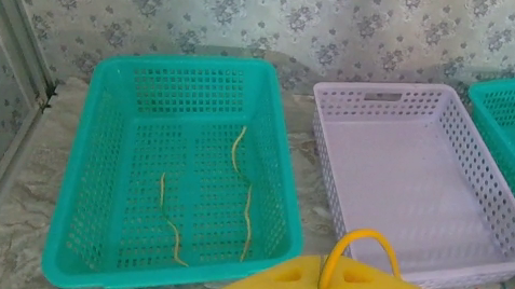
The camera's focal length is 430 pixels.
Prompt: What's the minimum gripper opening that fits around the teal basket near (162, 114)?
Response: roughly 26.2 centimeters

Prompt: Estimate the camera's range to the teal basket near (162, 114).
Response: roughly 69.1 centimeters

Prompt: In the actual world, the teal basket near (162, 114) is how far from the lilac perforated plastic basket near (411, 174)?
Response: roughly 42.0 centimeters

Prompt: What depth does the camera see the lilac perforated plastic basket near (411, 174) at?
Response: roughly 69.7 centimeters

